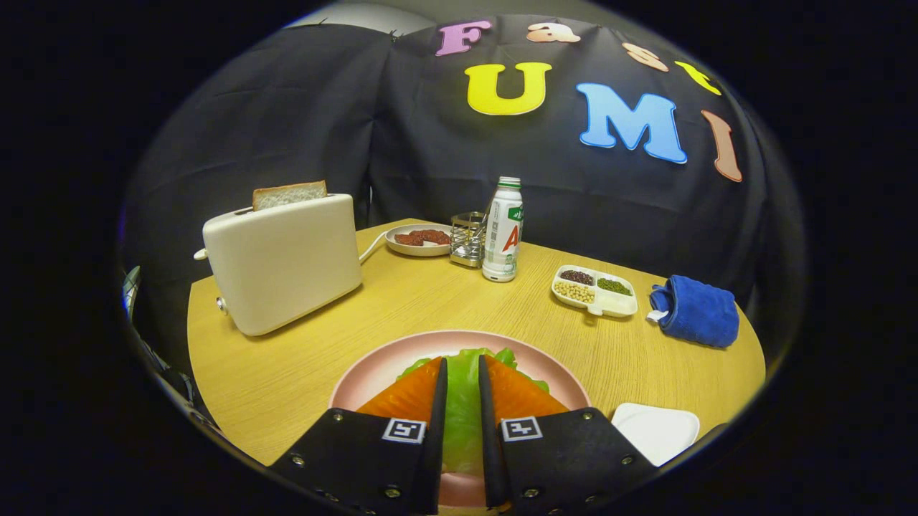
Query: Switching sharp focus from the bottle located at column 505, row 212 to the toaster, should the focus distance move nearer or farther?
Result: nearer
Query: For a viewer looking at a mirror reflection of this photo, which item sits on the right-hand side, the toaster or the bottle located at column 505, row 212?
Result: the toaster
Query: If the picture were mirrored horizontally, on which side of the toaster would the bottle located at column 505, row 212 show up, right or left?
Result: left
